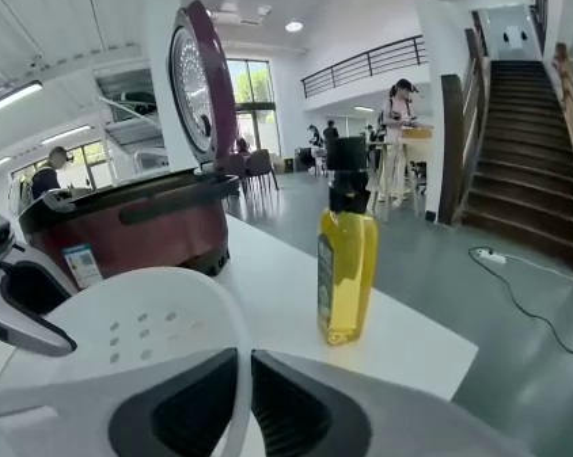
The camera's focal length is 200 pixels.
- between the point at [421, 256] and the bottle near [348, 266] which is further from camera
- The point at [421, 256], by depth.
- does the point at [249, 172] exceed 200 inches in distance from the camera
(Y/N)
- N
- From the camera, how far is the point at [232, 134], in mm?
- About 309 millimetres.
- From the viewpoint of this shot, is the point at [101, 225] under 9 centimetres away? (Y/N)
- N
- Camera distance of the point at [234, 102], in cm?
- About 28.0 centimetres from the camera.
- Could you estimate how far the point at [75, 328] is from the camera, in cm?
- The camera is 11.4 centimetres from the point at [75, 328].
